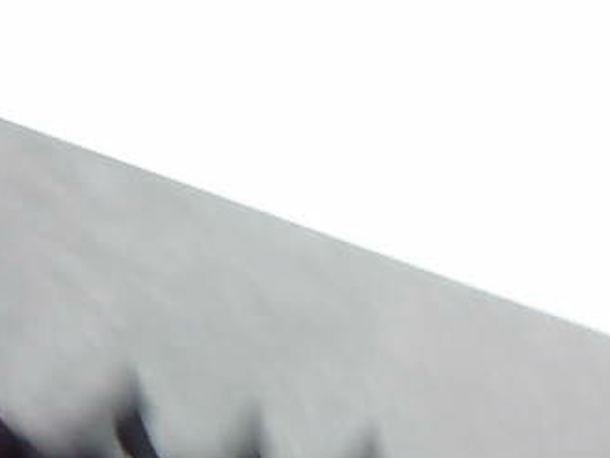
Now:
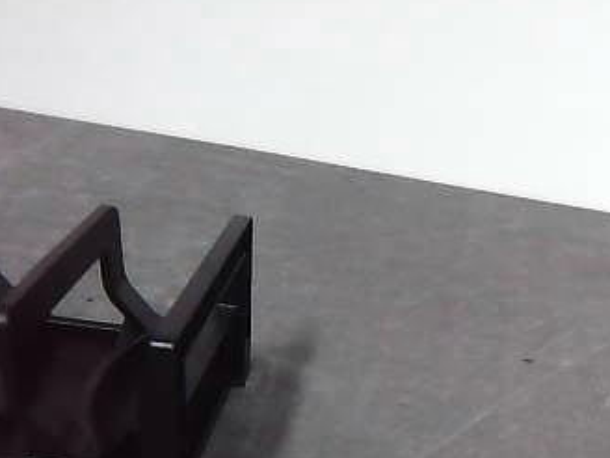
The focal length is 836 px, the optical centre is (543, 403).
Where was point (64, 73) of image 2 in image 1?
[247, 163]
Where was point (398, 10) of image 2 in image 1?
[565, 160]
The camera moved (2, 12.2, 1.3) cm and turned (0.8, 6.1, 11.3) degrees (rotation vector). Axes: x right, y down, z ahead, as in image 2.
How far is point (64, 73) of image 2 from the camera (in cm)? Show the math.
Match in image 1: (247, 163)
Lens distortion: small
Without the rotation = (247, 163) rotated by (-0.8, -6.1, -11.3) degrees = (101, 239)
Parallax in y = 239 - 73 = 166 px
Pixels from centre = 239 - 403 = -164 px
Depth = (focal length * move down - pixels from centre * move ahead) / parallax = (836 * 12.2 - (-164) * 1.3) / 166 = (10199.2 - (-213.2)) / 166 = 10412.4 / 166 = 62.7 cm
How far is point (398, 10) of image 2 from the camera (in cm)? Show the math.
Match in image 1: (565, 160)
Lens distortion: small
Without the rotation = (565, 160) rotated by (-0.8, -6.1, -11.3) degrees = (429, 180)
Parallax in y = 180 - 10 = 170 px
Pixels from centre = 180 - 403 = -223 px
Depth = (focal length * move down - pixels from centre * move ahead) / parallax = (836 * 12.2 - (-223) * 1.3) / 170 = (10199.2 - (-289.9)) / 170 = 10489.1 / 170 = 61.7 cm
